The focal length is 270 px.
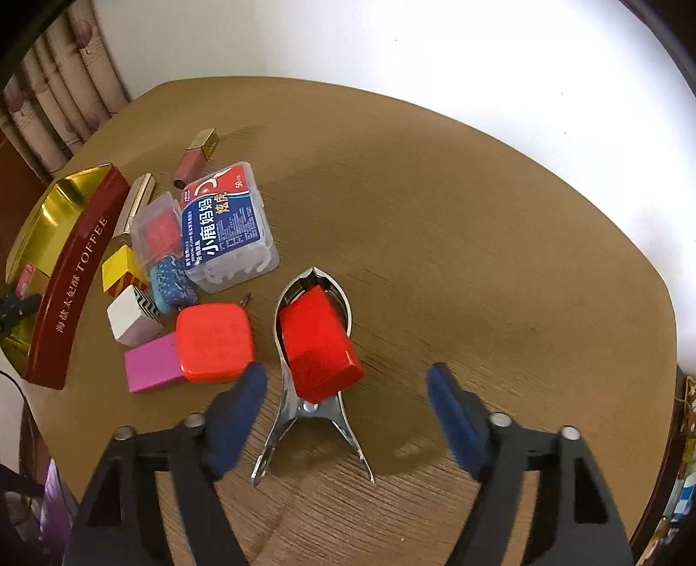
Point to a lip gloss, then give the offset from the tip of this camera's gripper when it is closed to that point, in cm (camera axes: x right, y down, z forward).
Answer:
(196, 155), offset (-15.2, -17.5, 7.3)

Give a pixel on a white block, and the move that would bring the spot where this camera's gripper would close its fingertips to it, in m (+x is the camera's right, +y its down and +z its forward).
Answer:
(131, 320), offset (-0.145, -0.021, 0.002)

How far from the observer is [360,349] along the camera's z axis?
0.160m

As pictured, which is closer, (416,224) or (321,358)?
(321,358)

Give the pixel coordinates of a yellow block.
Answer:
(120,270)

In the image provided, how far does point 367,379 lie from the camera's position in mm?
154

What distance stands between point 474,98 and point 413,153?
12.9cm

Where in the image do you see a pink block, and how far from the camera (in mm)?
(150, 368), 136 mm

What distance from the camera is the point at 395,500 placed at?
0.412 feet

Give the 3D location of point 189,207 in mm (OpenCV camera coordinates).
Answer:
(-115, -64, 158)

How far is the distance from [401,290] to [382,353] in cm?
4.3

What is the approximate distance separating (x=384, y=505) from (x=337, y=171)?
250 mm

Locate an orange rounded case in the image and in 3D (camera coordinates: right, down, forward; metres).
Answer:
(215, 342), at (-0.076, 0.026, 0.135)

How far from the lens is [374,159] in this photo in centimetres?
21.7

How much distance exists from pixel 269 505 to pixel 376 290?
157mm

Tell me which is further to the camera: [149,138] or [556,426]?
[149,138]

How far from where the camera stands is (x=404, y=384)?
0.499 feet

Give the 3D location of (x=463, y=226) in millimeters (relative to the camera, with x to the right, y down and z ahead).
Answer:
(88, -55, 192)

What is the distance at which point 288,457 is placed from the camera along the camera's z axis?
0.445 feet

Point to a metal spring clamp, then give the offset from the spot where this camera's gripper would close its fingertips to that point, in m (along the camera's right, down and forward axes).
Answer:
(311, 414), offset (-0.023, 0.028, 0.007)

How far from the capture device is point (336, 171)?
0.693ft

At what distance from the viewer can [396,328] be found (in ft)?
0.539

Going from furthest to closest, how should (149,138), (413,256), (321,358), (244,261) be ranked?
(149,138)
(413,256)
(244,261)
(321,358)
